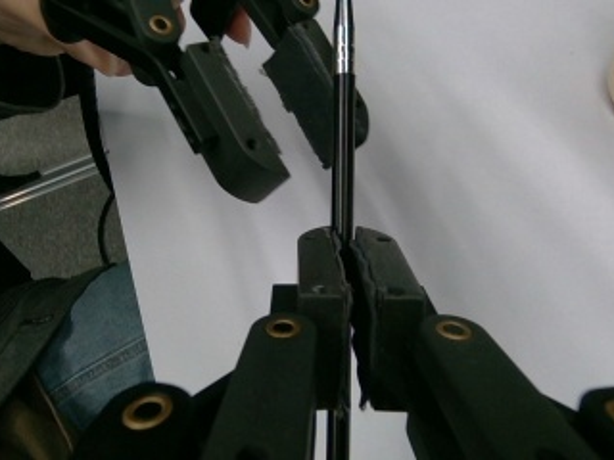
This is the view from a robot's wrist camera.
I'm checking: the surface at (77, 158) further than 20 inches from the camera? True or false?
True
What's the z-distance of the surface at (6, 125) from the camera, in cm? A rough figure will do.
124 centimetres
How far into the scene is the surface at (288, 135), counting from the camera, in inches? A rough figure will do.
10 inches
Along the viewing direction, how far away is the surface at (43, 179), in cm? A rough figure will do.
111 centimetres
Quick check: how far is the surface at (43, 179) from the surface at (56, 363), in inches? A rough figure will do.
39 inches
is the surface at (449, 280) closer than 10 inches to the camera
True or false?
True
